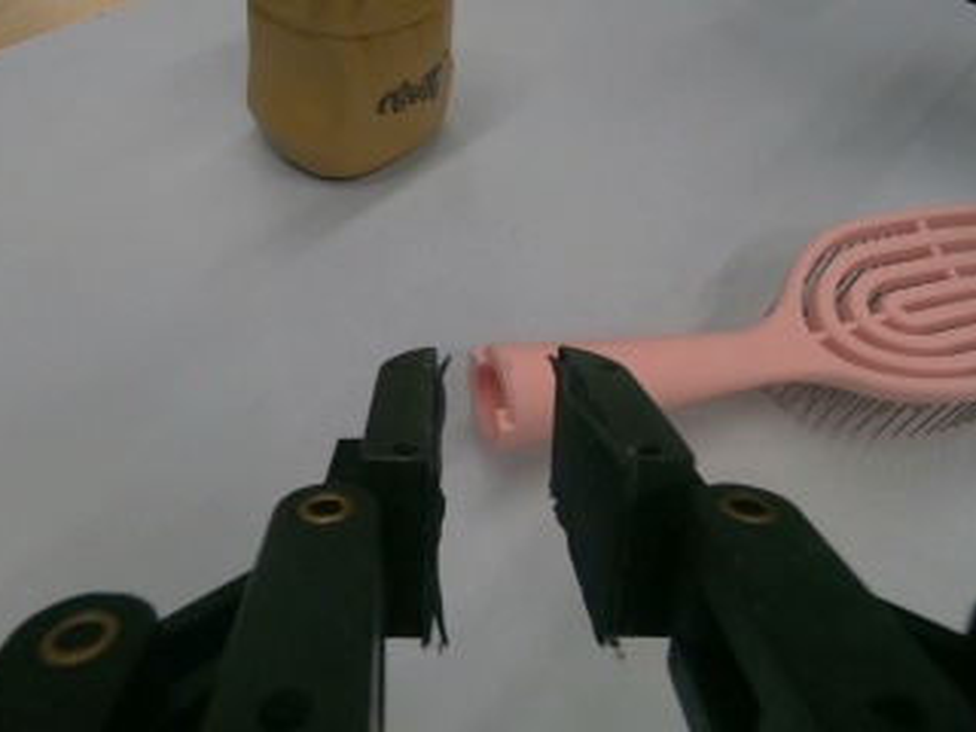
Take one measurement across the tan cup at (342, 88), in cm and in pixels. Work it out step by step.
Actual span ~ 7.9 cm
Endpoints: (248, 88), (449, 88)
Span in the image = 449 - 248 = 201 px
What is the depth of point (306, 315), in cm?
23.0
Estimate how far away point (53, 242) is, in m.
0.243
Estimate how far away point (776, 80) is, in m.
0.335
